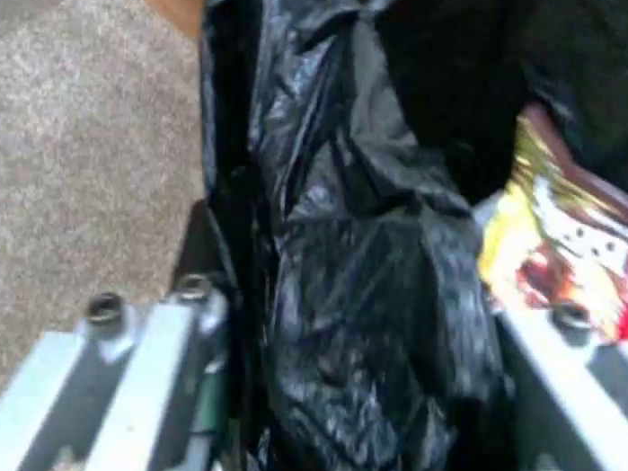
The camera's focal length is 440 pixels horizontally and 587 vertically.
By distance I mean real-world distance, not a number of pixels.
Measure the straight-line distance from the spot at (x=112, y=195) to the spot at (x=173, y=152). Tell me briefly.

Approximately 6.9 centimeters.

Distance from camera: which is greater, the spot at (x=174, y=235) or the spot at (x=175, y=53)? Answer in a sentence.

The spot at (x=175, y=53) lies farther out.

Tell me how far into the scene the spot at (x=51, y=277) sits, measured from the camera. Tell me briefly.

31.5 centimeters or so.

